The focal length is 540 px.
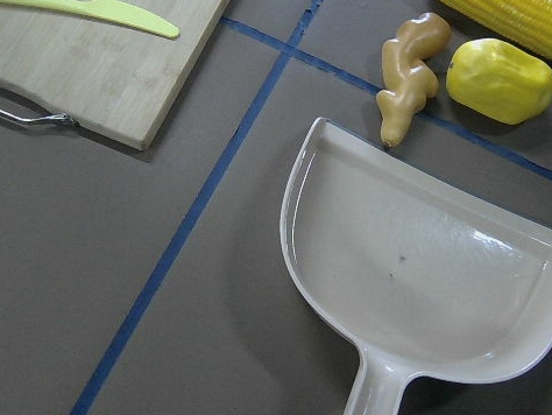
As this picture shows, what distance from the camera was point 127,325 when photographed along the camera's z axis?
1.291 ft

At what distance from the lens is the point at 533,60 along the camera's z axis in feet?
1.478

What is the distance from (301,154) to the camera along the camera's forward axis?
427 millimetres

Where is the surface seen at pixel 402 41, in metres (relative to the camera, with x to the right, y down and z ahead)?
(0.111, -0.146, 0.471)

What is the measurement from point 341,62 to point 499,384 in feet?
0.967

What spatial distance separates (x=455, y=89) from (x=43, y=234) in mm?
350

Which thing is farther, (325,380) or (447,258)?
(447,258)

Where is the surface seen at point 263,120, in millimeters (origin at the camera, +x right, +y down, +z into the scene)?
(-10, -73, 457)

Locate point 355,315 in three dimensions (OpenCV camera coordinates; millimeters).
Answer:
(60, 81, 409)

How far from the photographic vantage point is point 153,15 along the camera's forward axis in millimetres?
463

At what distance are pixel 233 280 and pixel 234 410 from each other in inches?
3.60

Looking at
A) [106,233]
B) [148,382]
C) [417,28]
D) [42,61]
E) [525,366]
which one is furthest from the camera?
[417,28]

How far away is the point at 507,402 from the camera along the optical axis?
1.304ft

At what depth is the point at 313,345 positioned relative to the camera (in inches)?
15.73

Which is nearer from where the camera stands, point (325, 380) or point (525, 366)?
point (525, 366)

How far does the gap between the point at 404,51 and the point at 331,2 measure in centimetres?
9.0

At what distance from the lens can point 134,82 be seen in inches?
17.46

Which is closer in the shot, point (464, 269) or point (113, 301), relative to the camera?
point (113, 301)

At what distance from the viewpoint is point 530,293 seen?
16.67 inches

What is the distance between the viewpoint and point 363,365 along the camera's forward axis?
1.096 ft

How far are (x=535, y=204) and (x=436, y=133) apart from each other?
0.103 meters

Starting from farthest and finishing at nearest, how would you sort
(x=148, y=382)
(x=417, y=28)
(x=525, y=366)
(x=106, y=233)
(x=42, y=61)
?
(x=417, y=28), (x=42, y=61), (x=106, y=233), (x=148, y=382), (x=525, y=366)

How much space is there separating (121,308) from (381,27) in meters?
0.335
